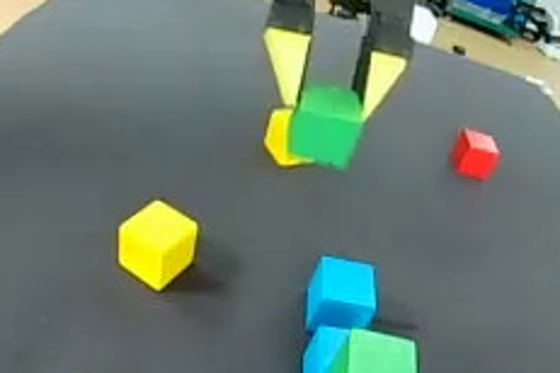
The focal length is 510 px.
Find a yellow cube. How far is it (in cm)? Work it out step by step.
Location: (156, 240)
Opposite edges: (135, 276), (178, 211)
Size in pixels = sqrt((178 - 135)**2 + (276 - 211)**2) = 78 px
Real size ~ 4.2 cm
Depth = focal length * real size / size in pixels = 510 * 4.2 / 78 = 27.5 cm
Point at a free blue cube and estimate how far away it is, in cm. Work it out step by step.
Location: (340, 301)
Opposite edges: (309, 294), (374, 294)
Size in pixels = 374 - 309 = 65 px
Real size ~ 3.4 cm
Depth = focal length * real size / size in pixels = 510 * 3.4 / 65 = 26.7 cm
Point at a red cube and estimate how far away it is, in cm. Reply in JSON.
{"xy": [473, 156], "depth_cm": 42.9}
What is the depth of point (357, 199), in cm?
37.3
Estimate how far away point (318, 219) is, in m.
0.346
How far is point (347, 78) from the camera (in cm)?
52.2
